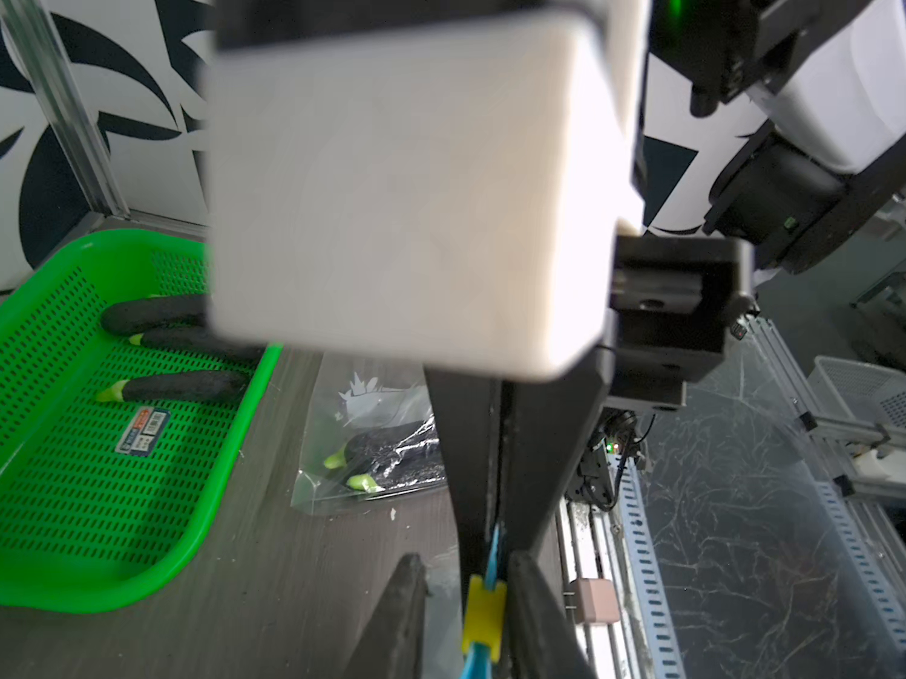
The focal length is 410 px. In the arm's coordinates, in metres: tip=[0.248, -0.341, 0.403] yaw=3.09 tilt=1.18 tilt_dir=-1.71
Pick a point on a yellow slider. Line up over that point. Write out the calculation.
Yellow slider: pixel (483, 618)
Going straight down, the gripper lands at: (460, 578)
Gap right in the image ≈ 0.006 m
Gap up in the image ≈ -0.008 m
Image right, in the arm's axes = (cos(yaw), sin(yaw)) = (cos(3.09), sin(3.09)) = (-0.999, 0.052)
Image up, in the arm's axes = (-sin(yaw), cos(yaw)) = (-0.052, -0.999)
Move = gap right × image right + gap up × image up = 0.006 × (-0.999, 0.052) + (-0.008) × (-0.052, -0.999) = (-0.006, 0.008) m
Goal = tip + move = (0.248, -0.341) + (-0.006, 0.008) = (0.242, -0.333) m
Length of the move = √((-0.006)² + 0.008²) = 0.010 m
Lined up already (within 0.02 m)? 0.010 < 0.02, so yes
